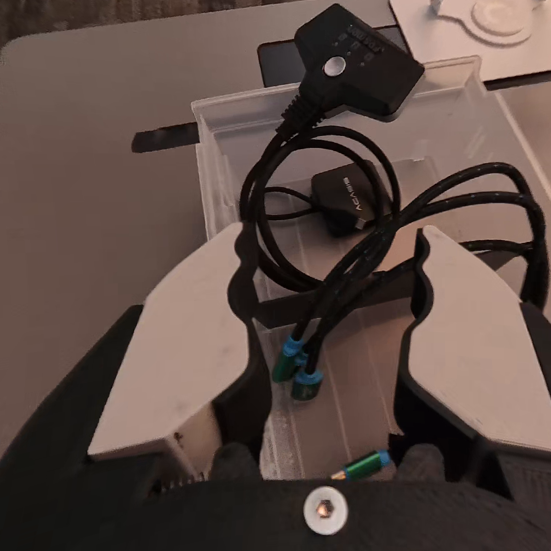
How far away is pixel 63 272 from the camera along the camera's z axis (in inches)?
13.68

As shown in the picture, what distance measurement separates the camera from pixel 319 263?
0.318 meters

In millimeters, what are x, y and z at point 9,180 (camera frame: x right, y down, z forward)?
(-236, -92, 385)

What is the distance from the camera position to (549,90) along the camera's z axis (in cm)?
33.9

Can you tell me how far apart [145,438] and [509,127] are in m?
0.272

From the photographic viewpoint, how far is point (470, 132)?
26.5 centimetres

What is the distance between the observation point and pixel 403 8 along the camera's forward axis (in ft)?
1.296

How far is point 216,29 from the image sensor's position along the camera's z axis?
1.386ft

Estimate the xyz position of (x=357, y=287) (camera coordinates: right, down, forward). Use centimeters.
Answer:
(5.1, 0.6, 21.4)

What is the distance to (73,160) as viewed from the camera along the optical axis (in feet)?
1.262

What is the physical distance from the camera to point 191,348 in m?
0.084

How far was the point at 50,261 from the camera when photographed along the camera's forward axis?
13.88 inches

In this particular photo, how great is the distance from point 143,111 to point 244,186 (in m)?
0.207

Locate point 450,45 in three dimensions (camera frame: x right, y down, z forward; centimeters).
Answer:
(19.9, -26.1, 37.1)
